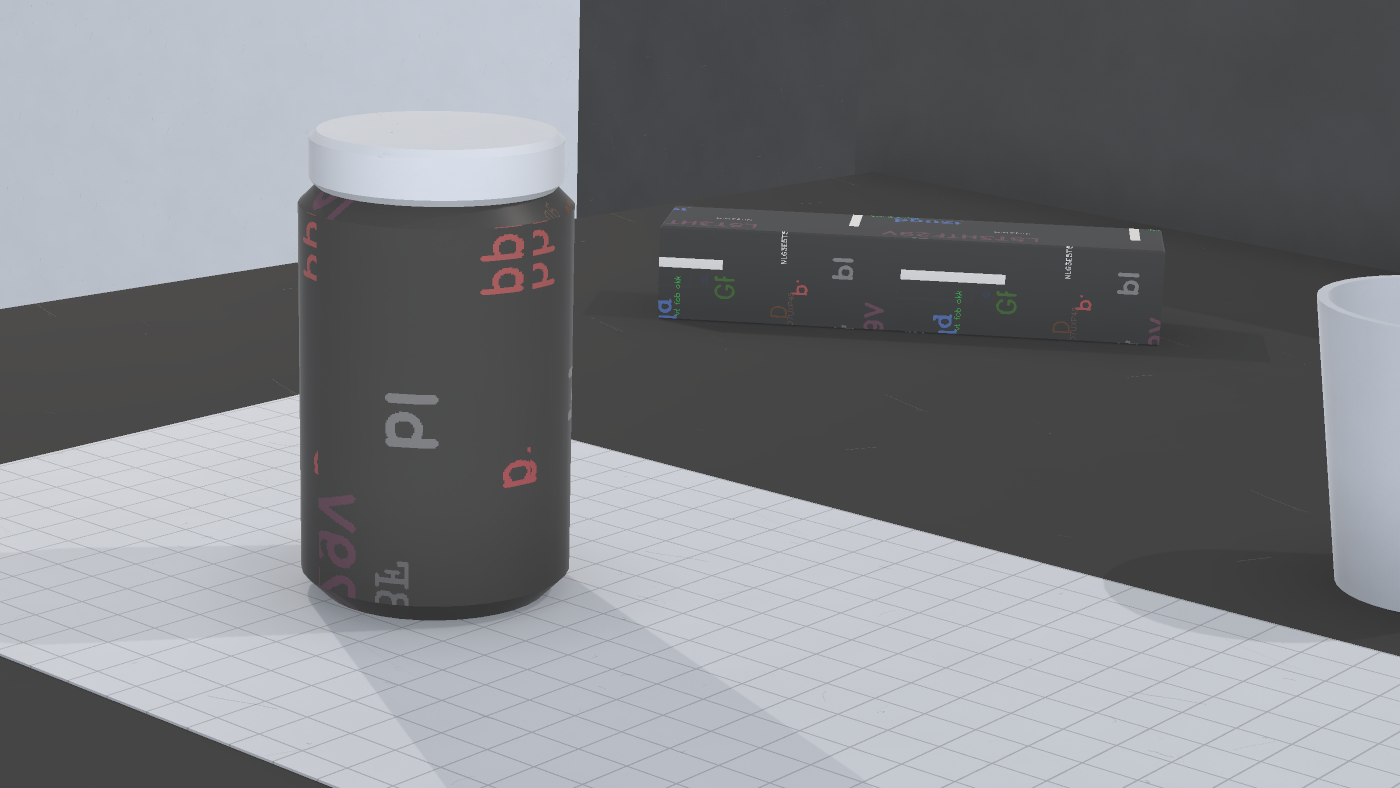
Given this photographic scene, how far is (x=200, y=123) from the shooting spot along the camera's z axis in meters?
3.796

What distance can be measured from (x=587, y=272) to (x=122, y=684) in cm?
51.8

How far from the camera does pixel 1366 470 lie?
2.548 ft

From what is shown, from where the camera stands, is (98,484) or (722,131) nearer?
(98,484)

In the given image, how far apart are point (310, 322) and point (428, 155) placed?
6.0cm

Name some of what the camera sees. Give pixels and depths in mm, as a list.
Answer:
- jar [435, 363]: 728 mm

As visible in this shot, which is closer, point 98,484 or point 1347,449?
point 1347,449

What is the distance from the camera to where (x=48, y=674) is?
706 mm

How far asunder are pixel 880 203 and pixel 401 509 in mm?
662

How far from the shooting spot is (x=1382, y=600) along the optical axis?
0.785 m

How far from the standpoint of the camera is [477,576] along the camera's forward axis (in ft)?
2.447

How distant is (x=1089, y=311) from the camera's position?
1088mm

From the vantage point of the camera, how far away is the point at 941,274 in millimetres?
1092

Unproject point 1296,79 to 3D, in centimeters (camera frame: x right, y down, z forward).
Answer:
(27.0, -14.3, 126.1)

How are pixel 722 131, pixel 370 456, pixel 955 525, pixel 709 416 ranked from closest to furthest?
pixel 370 456
pixel 955 525
pixel 709 416
pixel 722 131

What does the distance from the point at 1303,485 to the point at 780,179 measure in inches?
56.99

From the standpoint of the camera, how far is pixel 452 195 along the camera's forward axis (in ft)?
2.364

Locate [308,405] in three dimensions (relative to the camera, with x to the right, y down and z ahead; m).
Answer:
(-0.106, 0.003, 0.751)
